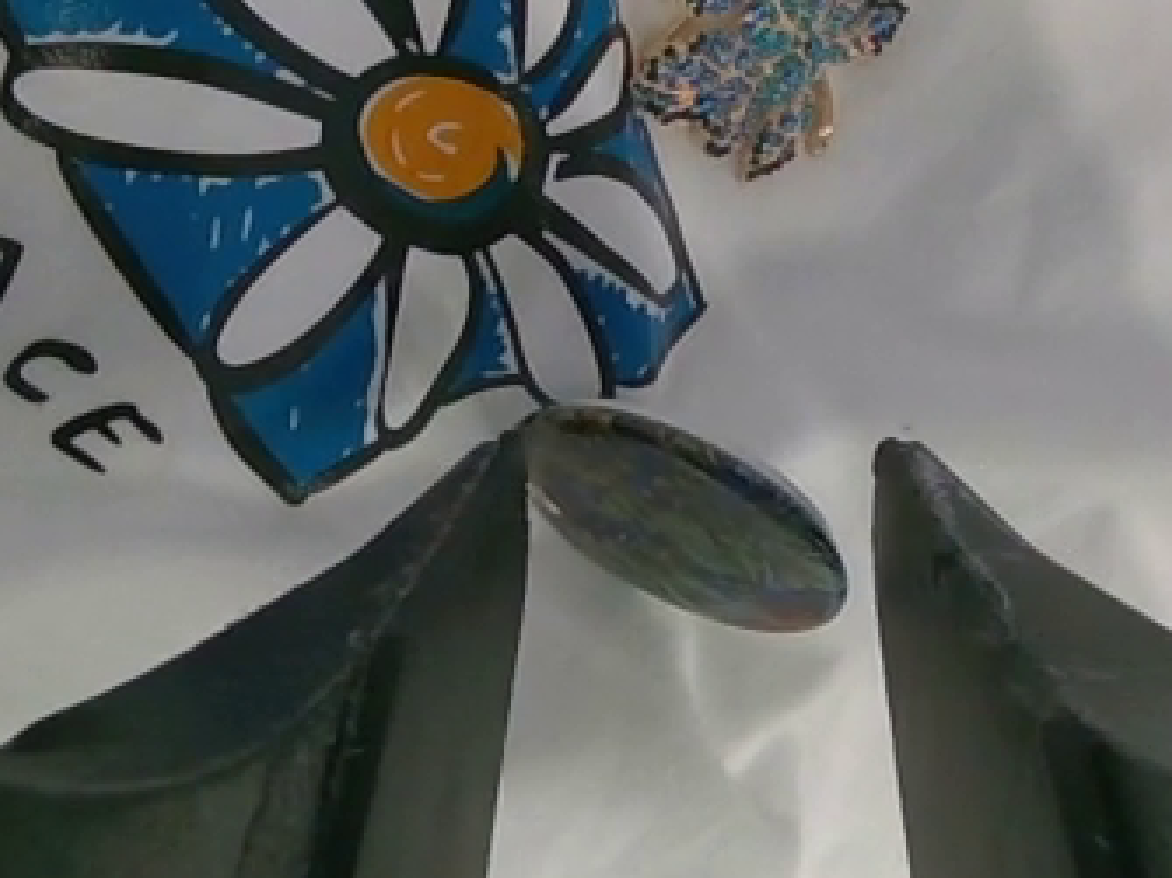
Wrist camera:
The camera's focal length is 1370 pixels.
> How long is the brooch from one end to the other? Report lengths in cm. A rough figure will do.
4
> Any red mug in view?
no
